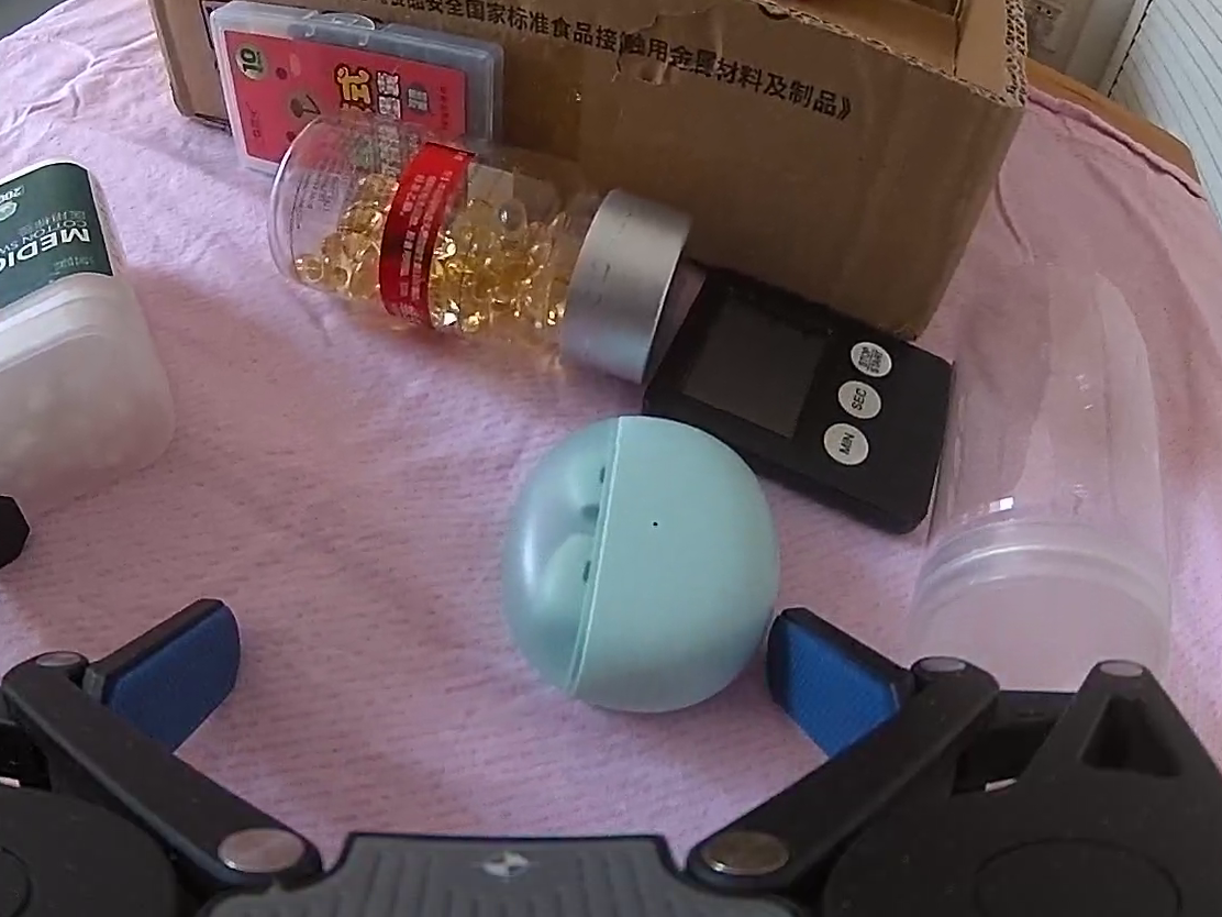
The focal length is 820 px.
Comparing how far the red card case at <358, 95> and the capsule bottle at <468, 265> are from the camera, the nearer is the capsule bottle.
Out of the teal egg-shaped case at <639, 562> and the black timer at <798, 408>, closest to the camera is the teal egg-shaped case.
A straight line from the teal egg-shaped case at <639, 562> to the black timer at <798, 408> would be 69 millimeters long.
